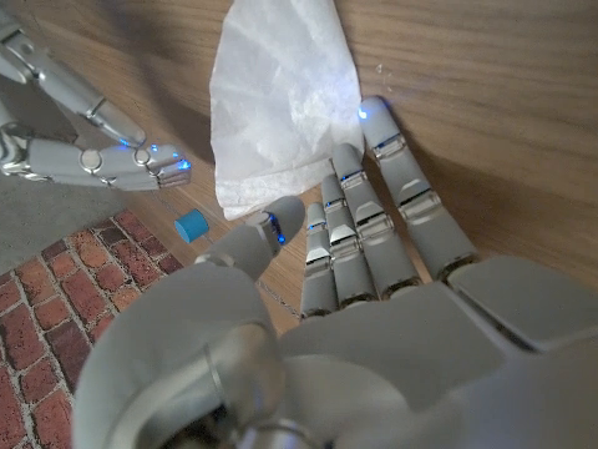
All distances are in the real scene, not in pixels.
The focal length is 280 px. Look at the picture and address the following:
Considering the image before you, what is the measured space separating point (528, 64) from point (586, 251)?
64 mm

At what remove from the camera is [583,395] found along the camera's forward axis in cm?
4.2

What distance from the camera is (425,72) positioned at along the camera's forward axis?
0.352 ft

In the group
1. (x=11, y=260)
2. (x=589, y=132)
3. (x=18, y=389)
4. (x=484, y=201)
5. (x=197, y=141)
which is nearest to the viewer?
(x=589, y=132)

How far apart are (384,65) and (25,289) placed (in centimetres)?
94.4

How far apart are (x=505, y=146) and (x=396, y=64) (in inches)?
2.00

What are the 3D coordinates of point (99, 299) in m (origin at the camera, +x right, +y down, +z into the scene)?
(-0.487, 0.171, 0.692)

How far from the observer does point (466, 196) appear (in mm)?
116

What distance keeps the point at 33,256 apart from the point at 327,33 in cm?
98.4

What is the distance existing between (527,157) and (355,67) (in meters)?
0.075

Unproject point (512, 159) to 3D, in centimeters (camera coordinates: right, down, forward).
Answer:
(7.8, -2.2, 9.8)

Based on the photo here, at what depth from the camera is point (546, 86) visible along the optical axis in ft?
0.278

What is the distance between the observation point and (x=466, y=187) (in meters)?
0.114

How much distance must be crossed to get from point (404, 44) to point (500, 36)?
32 mm

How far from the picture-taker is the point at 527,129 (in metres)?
0.092

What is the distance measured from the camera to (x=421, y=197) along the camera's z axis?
3.85 inches

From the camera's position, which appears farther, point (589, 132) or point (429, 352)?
point (589, 132)

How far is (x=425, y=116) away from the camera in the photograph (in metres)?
0.113

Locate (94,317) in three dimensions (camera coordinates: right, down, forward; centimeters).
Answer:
(-47.8, 20.2, 66.2)

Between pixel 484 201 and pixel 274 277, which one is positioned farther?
pixel 274 277

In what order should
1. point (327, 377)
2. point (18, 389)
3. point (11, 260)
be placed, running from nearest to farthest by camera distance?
point (327, 377)
point (18, 389)
point (11, 260)

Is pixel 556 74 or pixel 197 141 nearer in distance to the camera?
pixel 556 74

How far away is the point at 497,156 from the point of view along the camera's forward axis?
3.98 inches
